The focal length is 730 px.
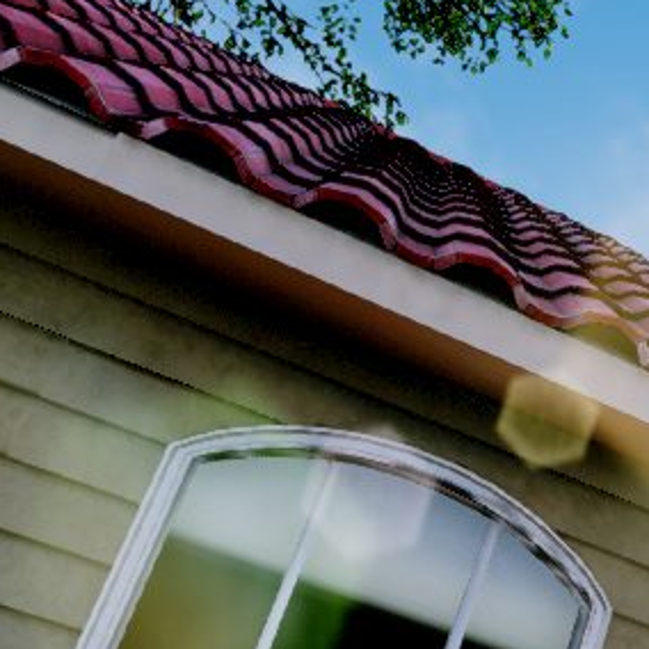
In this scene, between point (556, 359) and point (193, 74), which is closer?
point (556, 359)

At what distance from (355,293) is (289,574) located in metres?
1.16

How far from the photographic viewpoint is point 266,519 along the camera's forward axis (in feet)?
9.86

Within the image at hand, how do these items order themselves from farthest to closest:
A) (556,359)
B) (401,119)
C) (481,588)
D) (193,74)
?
(401,119), (193,74), (481,588), (556,359)

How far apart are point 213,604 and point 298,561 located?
362 mm

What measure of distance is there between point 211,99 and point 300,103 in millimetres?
2333

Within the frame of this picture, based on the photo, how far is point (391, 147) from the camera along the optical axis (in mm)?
5266

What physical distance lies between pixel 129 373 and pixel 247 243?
761mm

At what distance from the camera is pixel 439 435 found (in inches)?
123

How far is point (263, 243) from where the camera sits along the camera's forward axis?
2.80 metres

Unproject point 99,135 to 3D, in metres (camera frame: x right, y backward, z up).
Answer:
(-0.73, -2.87, 0.61)

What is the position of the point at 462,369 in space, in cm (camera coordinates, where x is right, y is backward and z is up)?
(58, -301, -19)

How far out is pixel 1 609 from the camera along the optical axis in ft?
9.18

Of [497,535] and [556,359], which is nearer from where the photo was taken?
[556,359]

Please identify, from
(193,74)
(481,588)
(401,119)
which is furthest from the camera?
(401,119)

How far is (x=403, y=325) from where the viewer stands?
285cm

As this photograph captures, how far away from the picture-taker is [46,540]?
2871 mm

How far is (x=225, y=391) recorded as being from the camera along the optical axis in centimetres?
310

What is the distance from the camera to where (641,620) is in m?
2.91

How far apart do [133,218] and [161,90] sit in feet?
2.48

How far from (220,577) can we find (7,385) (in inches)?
42.4

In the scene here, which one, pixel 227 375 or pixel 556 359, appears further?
pixel 227 375

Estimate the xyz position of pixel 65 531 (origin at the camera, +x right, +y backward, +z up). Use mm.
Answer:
(-949, -2890, -794)
